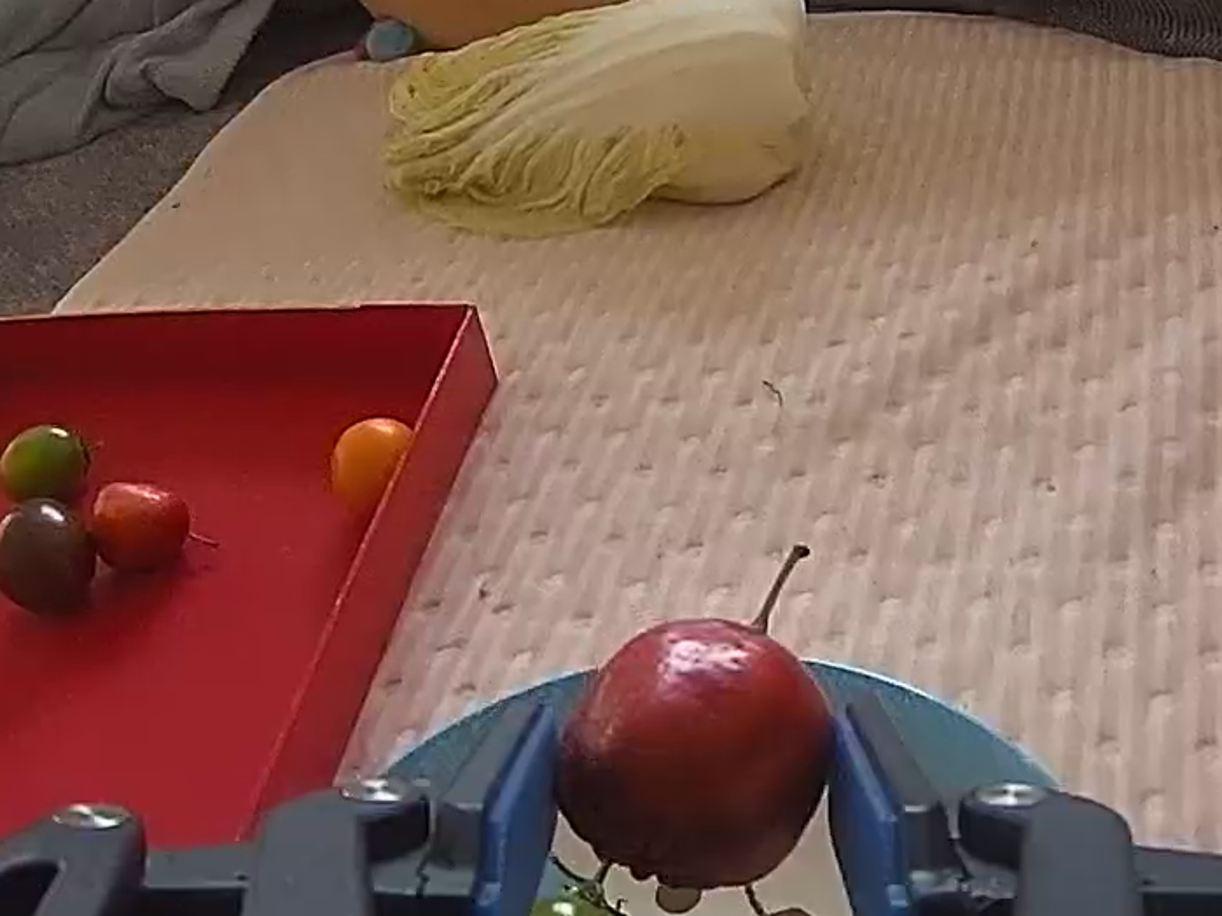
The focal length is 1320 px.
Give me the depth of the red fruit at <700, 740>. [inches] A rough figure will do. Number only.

5

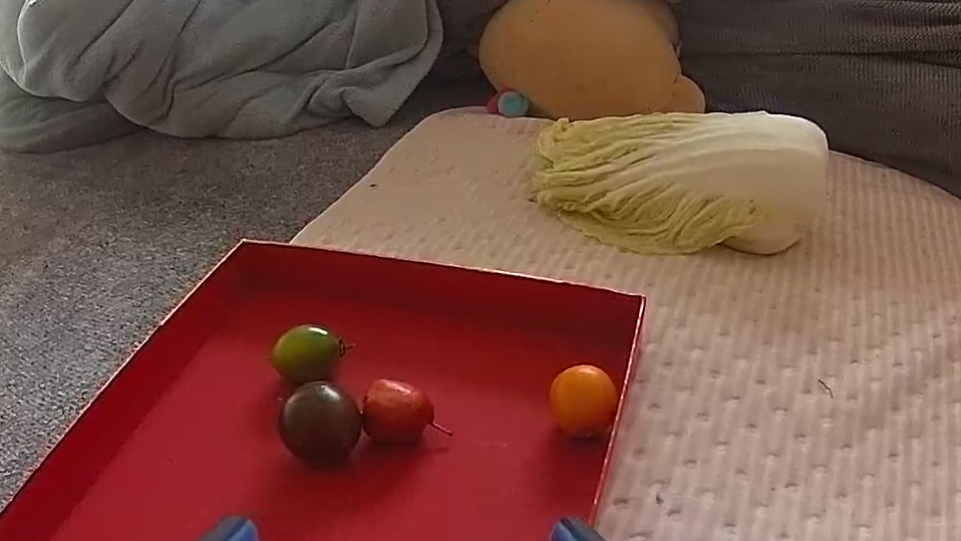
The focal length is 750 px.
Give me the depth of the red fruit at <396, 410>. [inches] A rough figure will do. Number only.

13

